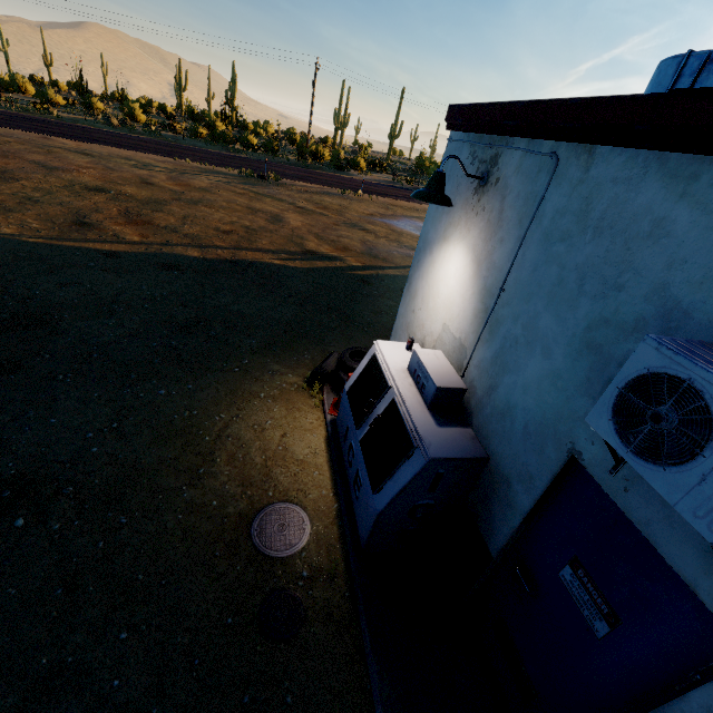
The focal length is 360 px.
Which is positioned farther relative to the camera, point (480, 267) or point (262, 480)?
point (262, 480)

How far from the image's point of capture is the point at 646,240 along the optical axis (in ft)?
6.84

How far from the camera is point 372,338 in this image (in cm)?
835

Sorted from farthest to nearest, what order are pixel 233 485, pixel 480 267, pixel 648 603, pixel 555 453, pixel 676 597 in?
pixel 233 485, pixel 480 267, pixel 555 453, pixel 648 603, pixel 676 597

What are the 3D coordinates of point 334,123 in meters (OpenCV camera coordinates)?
(-3.64, -39.10, 59.72)

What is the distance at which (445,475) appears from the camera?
3289 mm

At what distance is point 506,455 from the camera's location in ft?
10.2

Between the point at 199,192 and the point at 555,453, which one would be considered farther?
the point at 199,192

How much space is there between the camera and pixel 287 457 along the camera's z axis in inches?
191

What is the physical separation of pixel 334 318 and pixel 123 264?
575cm

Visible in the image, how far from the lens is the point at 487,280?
11.6ft

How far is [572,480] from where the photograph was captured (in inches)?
99.8

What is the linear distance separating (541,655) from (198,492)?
3675mm

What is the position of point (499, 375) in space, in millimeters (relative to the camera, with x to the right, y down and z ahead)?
(1308, 178, 3258)

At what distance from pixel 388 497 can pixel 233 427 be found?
2748mm

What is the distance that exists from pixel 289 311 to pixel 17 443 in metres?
5.48

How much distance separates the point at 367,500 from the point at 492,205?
3.27 meters

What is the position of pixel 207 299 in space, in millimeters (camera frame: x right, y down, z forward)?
(-3546, -1368, 8500)

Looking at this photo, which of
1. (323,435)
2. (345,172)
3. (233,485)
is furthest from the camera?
(345,172)

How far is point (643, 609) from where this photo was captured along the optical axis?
2.03 metres

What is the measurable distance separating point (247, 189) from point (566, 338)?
21000 mm

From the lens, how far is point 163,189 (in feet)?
53.9

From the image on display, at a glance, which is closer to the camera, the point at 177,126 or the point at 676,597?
the point at 676,597
